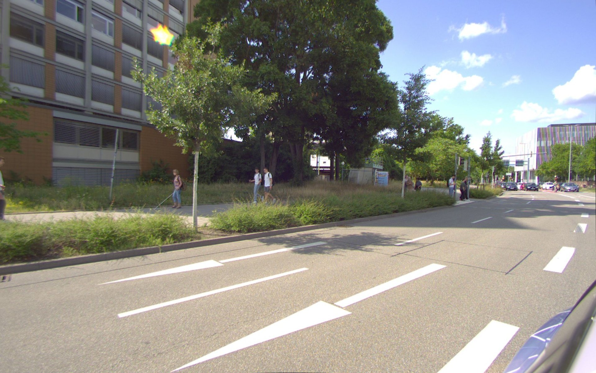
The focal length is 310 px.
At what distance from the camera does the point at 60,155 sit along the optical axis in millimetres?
18991

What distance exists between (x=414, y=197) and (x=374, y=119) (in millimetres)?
6049

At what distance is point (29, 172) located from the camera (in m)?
17.4

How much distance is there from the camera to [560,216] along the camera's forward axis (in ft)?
43.3

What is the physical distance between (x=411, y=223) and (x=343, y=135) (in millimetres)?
11392

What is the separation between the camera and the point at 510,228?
9.97 m

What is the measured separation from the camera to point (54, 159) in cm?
1867

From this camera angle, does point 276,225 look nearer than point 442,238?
No

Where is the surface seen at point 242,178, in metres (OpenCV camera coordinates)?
(-5.14, -0.45, 30.53)

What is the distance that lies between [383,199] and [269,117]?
26.1 ft

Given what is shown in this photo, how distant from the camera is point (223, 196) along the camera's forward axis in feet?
54.4

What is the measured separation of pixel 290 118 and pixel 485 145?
2246 centimetres

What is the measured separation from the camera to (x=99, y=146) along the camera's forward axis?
21.0 metres

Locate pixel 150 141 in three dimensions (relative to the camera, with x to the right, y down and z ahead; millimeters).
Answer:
(-11305, -3132, 24257)

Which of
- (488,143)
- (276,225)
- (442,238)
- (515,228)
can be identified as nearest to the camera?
(442,238)

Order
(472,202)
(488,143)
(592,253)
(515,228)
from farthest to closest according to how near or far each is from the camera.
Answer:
1. (488,143)
2. (472,202)
3. (515,228)
4. (592,253)

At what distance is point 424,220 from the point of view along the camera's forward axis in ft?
39.1

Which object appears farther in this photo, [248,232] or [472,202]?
[472,202]

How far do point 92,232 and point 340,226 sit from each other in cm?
697

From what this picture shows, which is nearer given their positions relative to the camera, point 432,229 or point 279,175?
point 432,229

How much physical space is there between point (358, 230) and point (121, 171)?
63.9ft

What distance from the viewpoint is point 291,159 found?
31.3 m

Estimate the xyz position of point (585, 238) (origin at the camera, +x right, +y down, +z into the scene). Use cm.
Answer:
(773, 142, 817)
